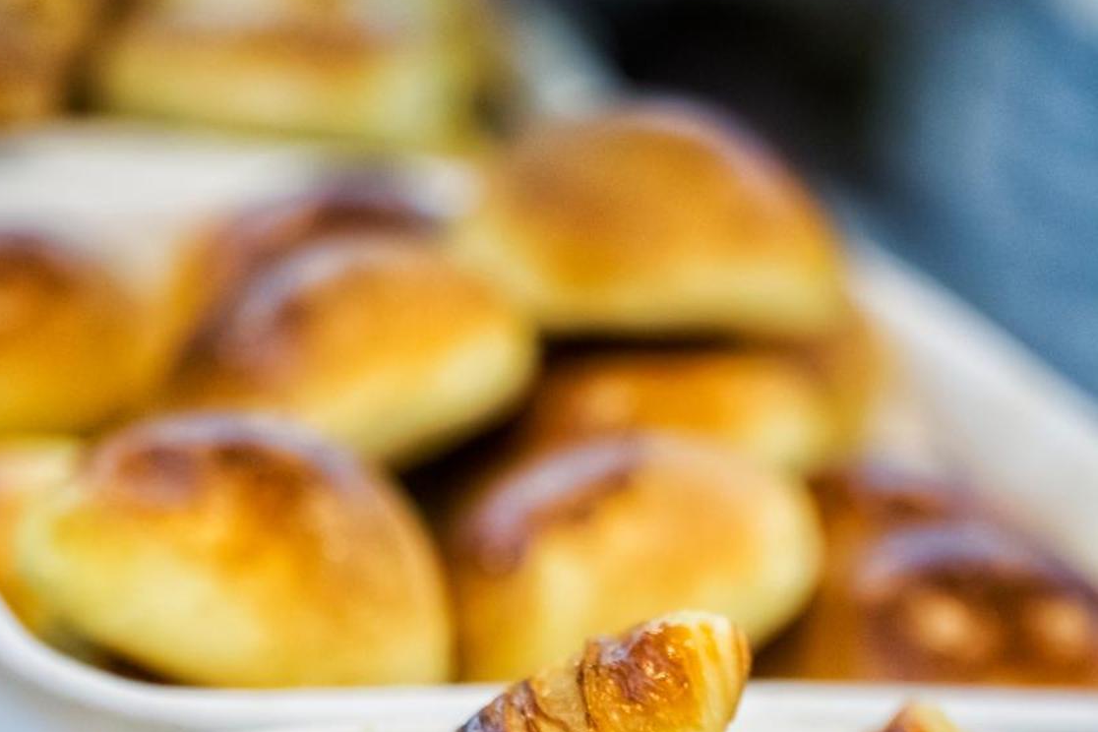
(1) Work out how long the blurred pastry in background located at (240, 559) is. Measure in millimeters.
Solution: Looks like 88 mm.
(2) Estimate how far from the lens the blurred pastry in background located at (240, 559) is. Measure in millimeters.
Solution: I'd estimate 621 mm.
